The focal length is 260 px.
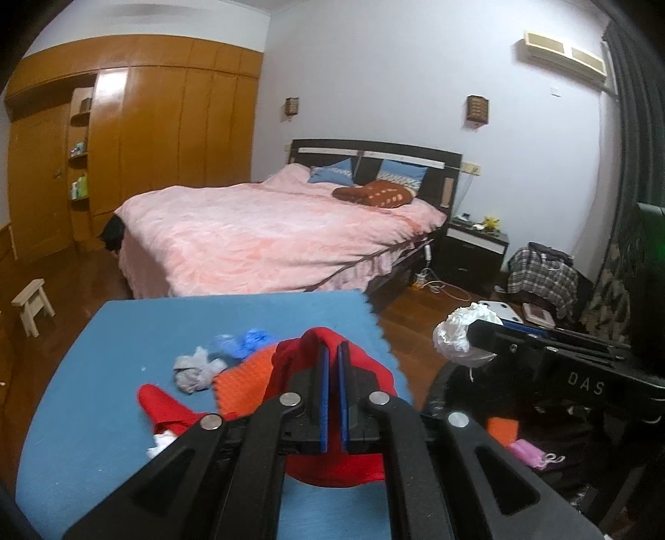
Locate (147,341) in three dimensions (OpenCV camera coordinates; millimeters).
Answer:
(-314, 99, 341)

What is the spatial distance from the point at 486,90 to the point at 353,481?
8.329 ft

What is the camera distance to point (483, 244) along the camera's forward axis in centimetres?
158.9

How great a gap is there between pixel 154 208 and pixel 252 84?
9.451 ft

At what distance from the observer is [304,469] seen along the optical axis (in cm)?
11.0

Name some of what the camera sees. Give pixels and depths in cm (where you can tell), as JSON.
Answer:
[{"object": "grey wad", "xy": [195, 370], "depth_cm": 27.3}, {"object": "blue mat", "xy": [103, 374]}]

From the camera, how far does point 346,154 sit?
2.361 meters

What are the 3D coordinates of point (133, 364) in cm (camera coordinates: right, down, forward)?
(-30.9, 12.5, 29.1)

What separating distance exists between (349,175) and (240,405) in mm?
2362

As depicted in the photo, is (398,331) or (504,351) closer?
(504,351)

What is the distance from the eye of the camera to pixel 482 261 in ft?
5.339

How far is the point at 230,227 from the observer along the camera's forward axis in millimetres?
741

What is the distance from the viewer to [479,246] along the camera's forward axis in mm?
1612

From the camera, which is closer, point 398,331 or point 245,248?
point 245,248

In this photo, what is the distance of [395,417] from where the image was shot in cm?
6.9

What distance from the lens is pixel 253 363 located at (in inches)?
11.37

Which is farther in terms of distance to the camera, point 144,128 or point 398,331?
point 144,128

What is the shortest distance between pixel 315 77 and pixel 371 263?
8.493 feet
